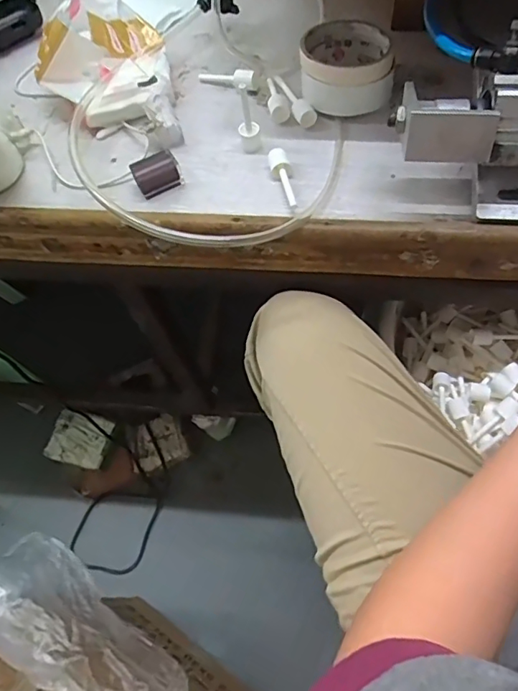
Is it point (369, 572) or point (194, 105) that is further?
point (194, 105)

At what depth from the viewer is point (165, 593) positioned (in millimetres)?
974

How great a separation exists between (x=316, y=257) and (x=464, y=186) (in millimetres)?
144

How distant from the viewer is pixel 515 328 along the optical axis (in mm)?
563

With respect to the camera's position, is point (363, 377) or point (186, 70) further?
point (186, 70)

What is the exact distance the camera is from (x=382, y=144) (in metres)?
0.448

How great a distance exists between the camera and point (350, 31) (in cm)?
46.9

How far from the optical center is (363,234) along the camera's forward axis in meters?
0.395

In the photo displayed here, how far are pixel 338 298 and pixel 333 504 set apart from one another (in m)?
0.186

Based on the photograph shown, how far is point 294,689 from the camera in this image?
0.892 meters

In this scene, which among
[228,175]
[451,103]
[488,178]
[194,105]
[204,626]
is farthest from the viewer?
[204,626]

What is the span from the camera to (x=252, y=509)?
1025 millimetres

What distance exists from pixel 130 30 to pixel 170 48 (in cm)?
5.0

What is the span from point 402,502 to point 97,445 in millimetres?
782

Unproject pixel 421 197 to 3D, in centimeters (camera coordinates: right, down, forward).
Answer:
(14.1, -12.8, 41.6)

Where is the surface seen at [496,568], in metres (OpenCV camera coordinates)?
(0.127, 0.118, 0.265)

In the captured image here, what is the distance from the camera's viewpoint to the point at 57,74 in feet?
1.549

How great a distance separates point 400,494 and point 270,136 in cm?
34.0

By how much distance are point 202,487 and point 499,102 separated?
2.913 ft

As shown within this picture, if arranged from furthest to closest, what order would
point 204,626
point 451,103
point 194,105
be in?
point 204,626
point 194,105
point 451,103

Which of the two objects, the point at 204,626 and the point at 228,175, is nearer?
the point at 228,175

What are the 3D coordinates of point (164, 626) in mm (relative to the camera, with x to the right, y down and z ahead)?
(-154, 467, 879)

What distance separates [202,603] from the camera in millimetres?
968
